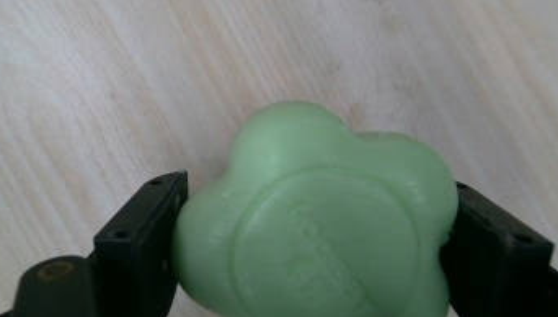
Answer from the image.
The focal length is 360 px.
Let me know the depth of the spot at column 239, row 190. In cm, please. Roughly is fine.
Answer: 6
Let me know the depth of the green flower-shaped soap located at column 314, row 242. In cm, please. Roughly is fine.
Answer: 6
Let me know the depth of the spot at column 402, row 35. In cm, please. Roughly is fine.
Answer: 12
